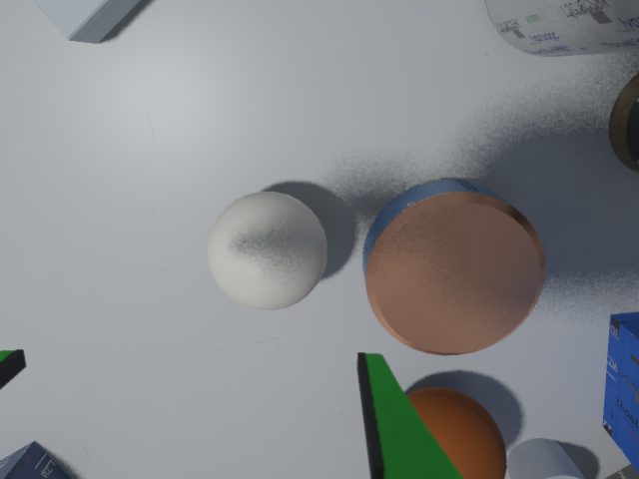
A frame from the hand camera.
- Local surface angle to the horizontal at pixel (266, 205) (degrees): 67
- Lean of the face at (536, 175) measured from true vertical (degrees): 90
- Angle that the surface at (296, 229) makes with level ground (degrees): 52
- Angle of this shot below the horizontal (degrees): 71
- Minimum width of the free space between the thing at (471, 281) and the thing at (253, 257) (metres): 0.019
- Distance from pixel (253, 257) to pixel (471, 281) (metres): 0.103
